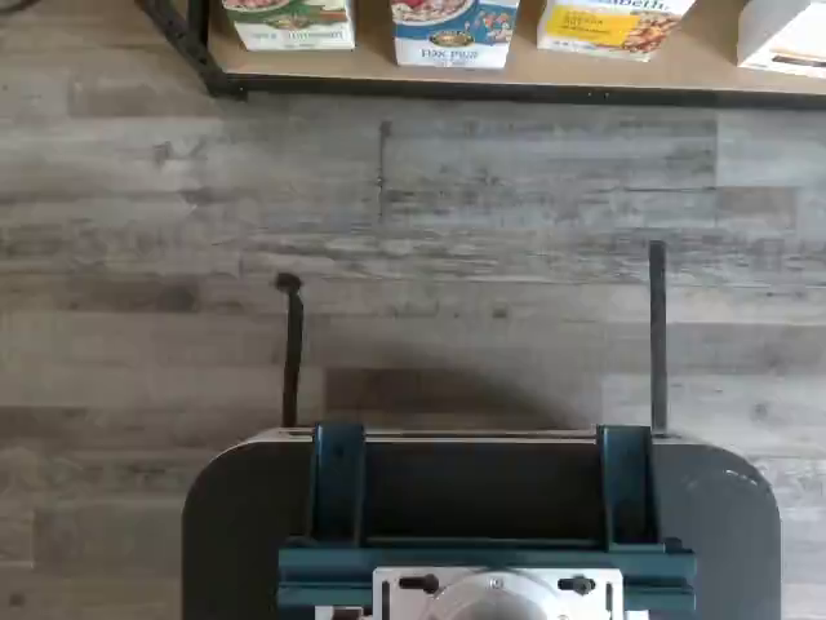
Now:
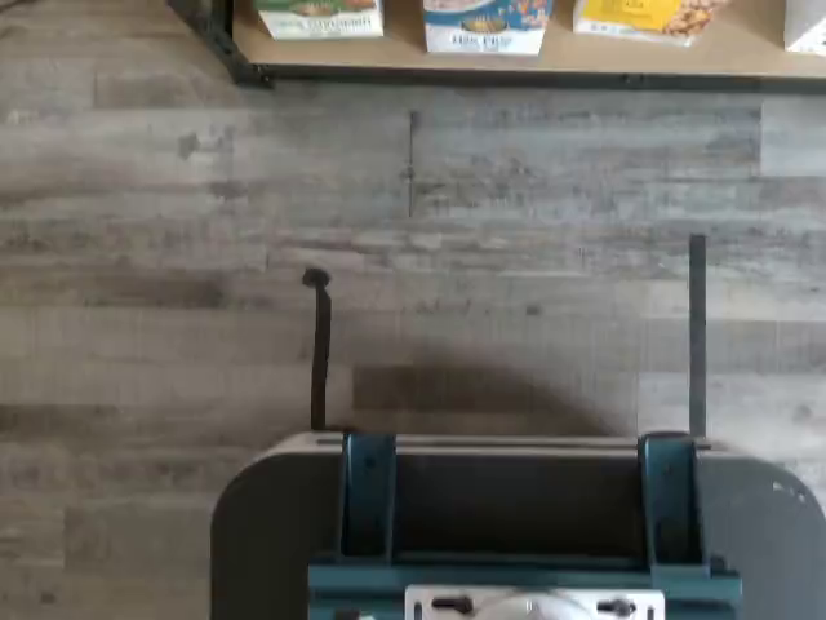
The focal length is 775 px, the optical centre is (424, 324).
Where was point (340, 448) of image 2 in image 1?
[310, 438]
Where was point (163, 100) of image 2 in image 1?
[139, 108]
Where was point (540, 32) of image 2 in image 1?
[505, 47]
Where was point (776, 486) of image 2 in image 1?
[729, 472]
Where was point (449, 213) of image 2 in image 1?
[419, 220]
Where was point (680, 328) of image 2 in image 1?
[641, 330]
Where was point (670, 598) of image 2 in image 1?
[627, 575]
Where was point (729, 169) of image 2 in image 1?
[686, 179]
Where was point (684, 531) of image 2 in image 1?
[641, 513]
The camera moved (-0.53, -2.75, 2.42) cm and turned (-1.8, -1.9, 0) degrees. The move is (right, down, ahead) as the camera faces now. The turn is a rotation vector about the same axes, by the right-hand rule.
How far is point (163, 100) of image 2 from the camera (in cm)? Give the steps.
Same point in image 1: (139, 108)
Lens distortion: small
Without the rotation = (139, 108) rotated by (1.8, 1.9, 0) degrees = (165, 84)
Shift in y = 84 - 100 = -16 px
Pixels from centre = 84 - 324 = -240 px
Depth = (focal length * move down - pixels from centre * move ahead) / shift = (775 * (-2.75) - (-240) * 2.42) / (-16) = (-2131.25 - (-580.8)) / (-16) = -1550.45 / (-16) = 96.9 cm
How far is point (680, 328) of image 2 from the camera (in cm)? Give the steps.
Same point in image 1: (641, 330)
Lens distortion: small
Without the rotation = (641, 330) rotated by (1.8, 1.9, 0) degrees = (669, 306)
Shift in y = 306 - 328 = -22 px
Pixels from centre = 306 - 324 = -18 px
Depth = (focal length * move down - pixels from centre * move ahead) / shift = (775 * (-2.75) - (-18) * 2.42) / (-22) = (-2131.25 - (-43.56)) / (-22) = -2087.69 / (-22) = 94.9 cm
